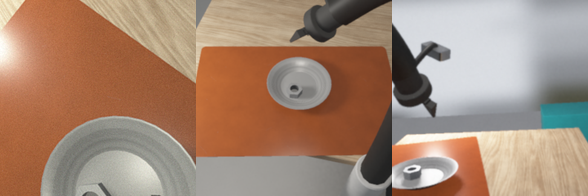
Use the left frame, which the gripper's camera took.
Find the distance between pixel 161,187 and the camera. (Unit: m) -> 0.267
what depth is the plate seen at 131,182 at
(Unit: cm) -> 27.5
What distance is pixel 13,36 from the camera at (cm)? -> 37.0
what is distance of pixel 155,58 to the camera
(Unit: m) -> 0.307
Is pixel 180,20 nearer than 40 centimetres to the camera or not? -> yes
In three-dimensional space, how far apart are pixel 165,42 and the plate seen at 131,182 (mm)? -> 174
